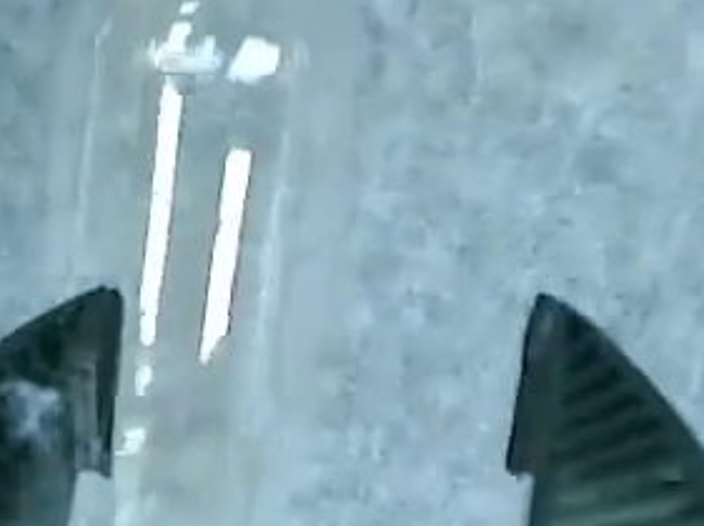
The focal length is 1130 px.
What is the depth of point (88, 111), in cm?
18.1
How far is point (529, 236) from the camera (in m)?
0.19
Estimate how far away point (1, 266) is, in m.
0.19
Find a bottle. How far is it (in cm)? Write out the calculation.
Position in the image: (204, 179)
Endpoints: (51, 243), (340, 262)
Apparent span = sqrt((340 - 51)^2 + (262 - 243)^2) = 290 px
Real span: about 4.9 cm
Distance = focal length * real span / apparent span = 1130 * 4.9 / 290 = 19.1 cm
